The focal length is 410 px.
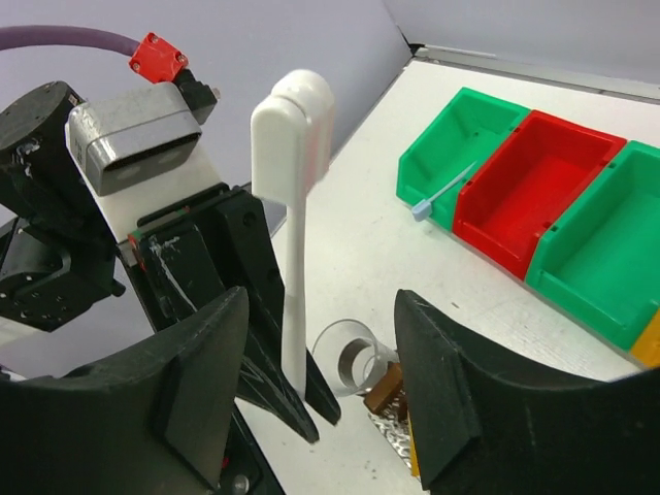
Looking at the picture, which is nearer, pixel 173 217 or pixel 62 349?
pixel 173 217

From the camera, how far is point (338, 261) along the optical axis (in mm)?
687

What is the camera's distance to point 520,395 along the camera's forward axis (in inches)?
2.08

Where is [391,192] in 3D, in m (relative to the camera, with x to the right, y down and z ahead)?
(0.108, -0.091, 0.689)

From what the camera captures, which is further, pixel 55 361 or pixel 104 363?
pixel 55 361

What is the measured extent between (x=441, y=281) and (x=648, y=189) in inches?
10.10

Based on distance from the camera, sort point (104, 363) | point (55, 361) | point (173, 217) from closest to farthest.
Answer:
1. point (104, 363)
2. point (173, 217)
3. point (55, 361)

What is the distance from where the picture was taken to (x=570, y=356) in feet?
1.43

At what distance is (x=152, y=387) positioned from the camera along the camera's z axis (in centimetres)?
6.7

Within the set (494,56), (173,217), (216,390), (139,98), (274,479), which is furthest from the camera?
(494,56)

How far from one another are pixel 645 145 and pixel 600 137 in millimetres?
42

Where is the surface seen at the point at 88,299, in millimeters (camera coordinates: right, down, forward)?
(-163, 37, 275)

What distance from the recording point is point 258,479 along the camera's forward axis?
1.899 ft

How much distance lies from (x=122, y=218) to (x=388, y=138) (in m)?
0.63

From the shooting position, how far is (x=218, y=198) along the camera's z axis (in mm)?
202

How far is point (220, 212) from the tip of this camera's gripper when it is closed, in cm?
7.4

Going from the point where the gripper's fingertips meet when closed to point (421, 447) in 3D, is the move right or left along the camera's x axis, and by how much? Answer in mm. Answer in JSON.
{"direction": "right", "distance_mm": 27}

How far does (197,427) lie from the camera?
0.295 ft

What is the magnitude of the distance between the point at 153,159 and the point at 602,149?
48.5 cm

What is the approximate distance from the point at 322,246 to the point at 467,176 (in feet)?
0.90

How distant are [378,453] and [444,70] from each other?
0.65 meters

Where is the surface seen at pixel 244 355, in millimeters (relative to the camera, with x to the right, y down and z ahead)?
(-41, 54, 202)

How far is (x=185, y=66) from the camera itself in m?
0.17

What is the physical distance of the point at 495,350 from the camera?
88 mm

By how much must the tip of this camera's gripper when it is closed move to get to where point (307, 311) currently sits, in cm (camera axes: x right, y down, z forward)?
(-3.0, 9.1, 52.8)

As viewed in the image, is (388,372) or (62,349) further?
(62,349)

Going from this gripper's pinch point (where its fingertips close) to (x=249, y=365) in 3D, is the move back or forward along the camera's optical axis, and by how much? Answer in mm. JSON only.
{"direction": "forward", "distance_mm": 54}
